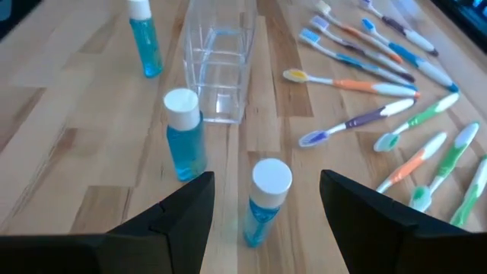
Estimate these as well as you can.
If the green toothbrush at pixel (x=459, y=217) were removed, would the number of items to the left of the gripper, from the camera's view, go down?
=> no
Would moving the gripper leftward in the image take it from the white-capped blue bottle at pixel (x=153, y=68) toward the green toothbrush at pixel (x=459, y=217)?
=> no
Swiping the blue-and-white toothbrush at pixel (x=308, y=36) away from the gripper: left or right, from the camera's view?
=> right
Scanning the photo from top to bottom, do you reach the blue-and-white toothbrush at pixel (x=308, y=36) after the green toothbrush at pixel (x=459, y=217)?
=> no
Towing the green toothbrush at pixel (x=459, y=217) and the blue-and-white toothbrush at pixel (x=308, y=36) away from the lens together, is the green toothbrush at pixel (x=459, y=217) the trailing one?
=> yes
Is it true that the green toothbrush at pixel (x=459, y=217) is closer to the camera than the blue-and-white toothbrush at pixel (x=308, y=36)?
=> yes
